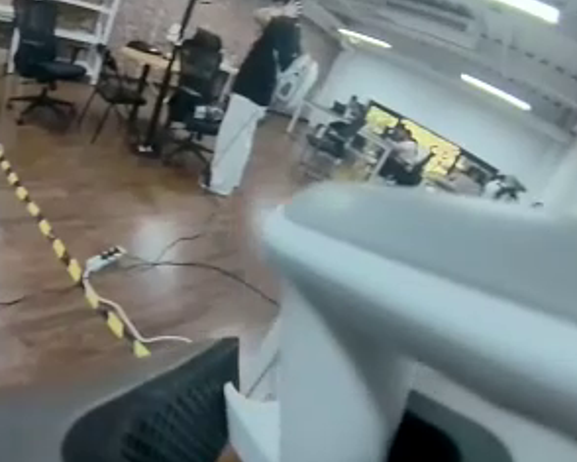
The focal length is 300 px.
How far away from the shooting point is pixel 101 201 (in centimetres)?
172.9

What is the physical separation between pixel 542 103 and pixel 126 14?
22.427ft

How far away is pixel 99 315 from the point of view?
44.35 inches

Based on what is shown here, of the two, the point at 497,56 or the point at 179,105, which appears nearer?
the point at 179,105

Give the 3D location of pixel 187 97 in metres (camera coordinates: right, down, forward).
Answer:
(-0.997, -1.297, 2.617)

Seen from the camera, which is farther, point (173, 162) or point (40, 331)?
point (173, 162)

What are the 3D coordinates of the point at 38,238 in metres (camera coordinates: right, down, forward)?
(-1.292, 0.066, 1.257)

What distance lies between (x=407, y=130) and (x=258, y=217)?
11.565 ft

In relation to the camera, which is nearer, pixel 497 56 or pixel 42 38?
pixel 42 38

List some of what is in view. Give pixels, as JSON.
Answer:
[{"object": "handle", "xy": [322, 407]}]

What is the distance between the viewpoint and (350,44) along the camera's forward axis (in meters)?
4.832

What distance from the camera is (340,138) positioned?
3.982 metres

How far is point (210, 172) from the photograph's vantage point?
7.938 ft

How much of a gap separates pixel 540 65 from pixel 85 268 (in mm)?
5718

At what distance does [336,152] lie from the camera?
4.083m

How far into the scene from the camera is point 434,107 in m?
4.405

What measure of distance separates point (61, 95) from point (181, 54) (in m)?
1.727

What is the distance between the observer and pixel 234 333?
4.517 feet
